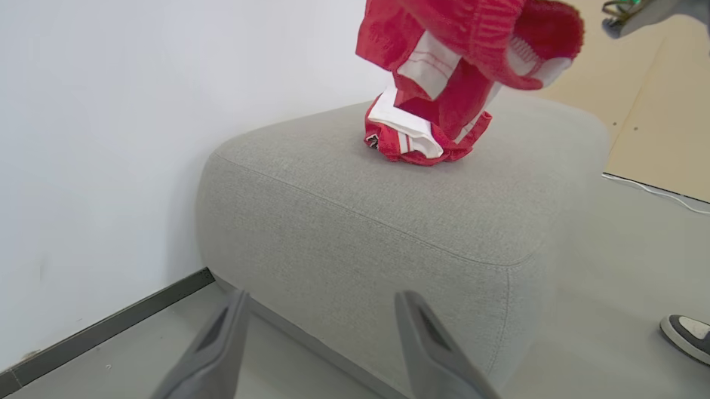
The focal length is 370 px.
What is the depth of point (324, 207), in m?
0.472
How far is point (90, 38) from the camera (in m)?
0.453
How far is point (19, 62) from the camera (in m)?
0.408
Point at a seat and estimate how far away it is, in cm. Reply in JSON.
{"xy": [390, 214], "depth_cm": 43.7}
